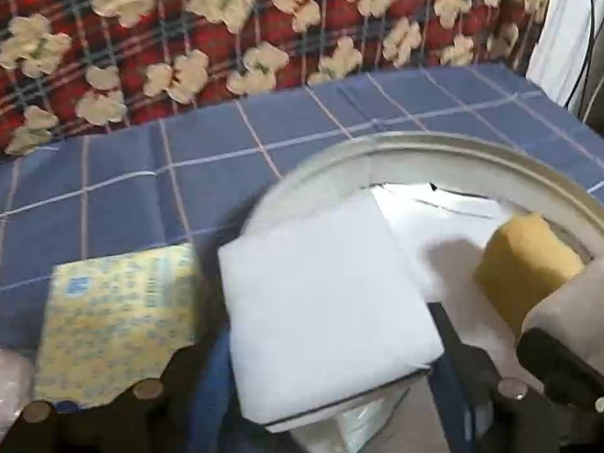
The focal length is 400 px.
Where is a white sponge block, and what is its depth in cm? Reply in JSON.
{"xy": [328, 311], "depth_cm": 10.1}
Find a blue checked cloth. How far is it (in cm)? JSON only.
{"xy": [105, 188], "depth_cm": 32.2}
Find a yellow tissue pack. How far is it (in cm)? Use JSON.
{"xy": [119, 314], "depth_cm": 17.5}
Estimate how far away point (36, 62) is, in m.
0.289
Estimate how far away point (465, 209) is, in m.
0.317
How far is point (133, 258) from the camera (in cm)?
20.1
